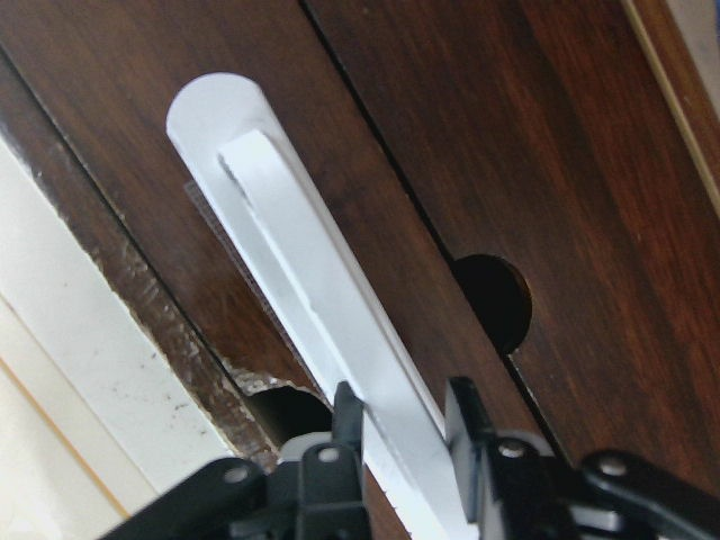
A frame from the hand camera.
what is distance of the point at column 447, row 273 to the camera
17.7 centimetres
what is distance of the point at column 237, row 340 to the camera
16.6 centimetres
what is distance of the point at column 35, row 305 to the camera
15.7 centimetres
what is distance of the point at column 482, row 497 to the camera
11.1 centimetres
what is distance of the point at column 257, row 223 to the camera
14.4 centimetres
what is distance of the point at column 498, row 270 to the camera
18.2 centimetres
